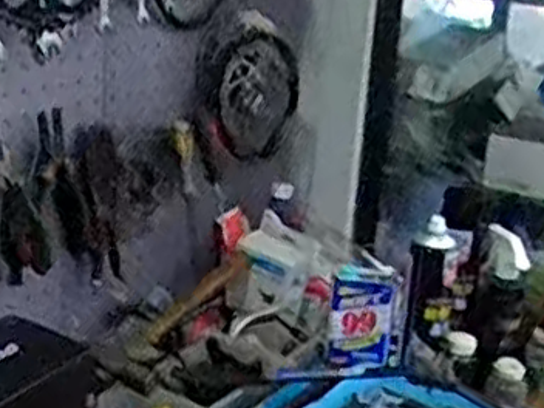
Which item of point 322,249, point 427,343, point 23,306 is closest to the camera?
point 23,306

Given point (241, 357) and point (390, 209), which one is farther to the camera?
point (390, 209)

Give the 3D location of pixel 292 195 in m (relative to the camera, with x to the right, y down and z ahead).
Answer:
(0.032, -0.013, 1.514)

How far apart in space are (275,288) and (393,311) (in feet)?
0.58

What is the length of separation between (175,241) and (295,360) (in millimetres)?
241

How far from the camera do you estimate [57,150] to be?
116.5cm

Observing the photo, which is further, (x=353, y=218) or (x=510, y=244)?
(x=353, y=218)

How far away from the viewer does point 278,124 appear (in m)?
1.48

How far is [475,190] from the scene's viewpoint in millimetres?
1566

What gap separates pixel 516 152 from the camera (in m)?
1.46

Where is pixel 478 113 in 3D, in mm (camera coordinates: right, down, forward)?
(299, -131, 1451)

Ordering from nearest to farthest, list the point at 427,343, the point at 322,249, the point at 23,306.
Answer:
the point at 23,306, the point at 427,343, the point at 322,249

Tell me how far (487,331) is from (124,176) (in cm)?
57.2

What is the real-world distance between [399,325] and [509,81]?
37.8 centimetres

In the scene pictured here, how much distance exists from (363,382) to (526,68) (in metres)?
0.51

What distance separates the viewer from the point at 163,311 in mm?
1360

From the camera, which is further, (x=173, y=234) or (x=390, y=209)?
(x=390, y=209)

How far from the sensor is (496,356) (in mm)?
1442

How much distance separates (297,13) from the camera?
1440 mm

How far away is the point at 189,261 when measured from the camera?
1404 millimetres

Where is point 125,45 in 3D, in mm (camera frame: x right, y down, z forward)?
(-180, -196, 1205)

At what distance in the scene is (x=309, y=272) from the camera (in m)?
1.45

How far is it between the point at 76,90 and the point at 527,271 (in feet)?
2.23
